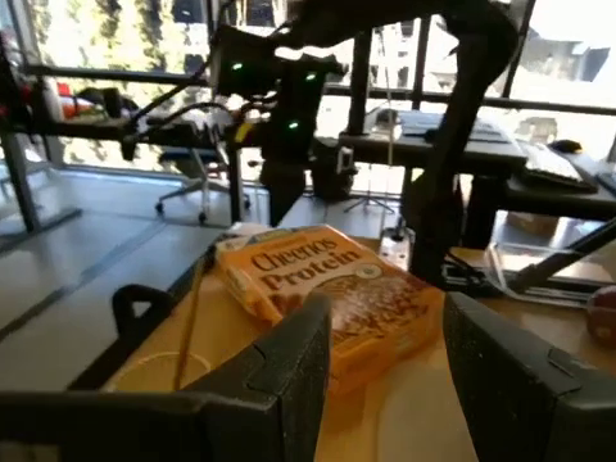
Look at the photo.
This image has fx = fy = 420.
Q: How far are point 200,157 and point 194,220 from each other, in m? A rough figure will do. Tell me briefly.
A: Estimated: 0.5 metres.
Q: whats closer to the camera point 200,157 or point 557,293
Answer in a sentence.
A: That's point 557,293.
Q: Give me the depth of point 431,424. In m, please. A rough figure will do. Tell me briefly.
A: Around 0.4 metres.
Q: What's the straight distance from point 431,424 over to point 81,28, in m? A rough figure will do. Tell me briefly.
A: About 4.0 metres apart.
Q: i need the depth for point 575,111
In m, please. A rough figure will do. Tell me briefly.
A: Somewhere near 3.0 metres.
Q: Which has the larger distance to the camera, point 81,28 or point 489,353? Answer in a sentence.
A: Point 81,28 lies farther out.
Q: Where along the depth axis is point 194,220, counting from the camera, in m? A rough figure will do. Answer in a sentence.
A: The depth is 3.1 metres.
